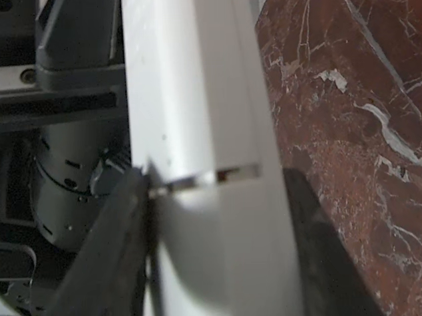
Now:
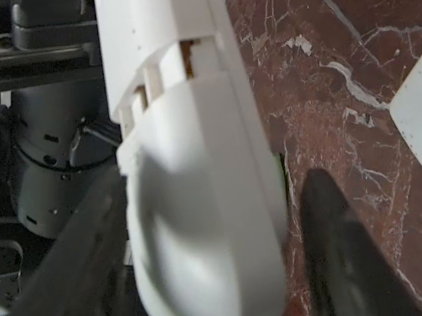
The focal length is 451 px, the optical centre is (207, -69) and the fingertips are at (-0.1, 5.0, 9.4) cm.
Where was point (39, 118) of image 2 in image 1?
[61, 143]
